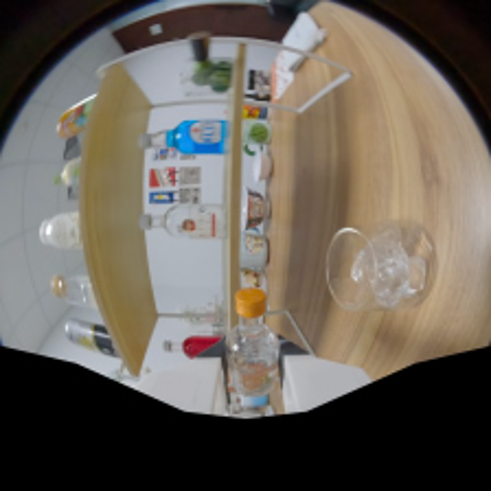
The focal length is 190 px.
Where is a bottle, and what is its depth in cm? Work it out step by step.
Location: (180, 220)
Edge pixels: (183, 204), (183, 235)
Size in the image = 235 − 204 = 31 px
Actual size ≈ 3.2 cm
Depth = focal length × actual size / size in the image = 190 × 3.2 / 31 = 19.6 cm
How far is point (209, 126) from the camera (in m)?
0.158
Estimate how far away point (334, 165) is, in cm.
24.9
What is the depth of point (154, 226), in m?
0.197
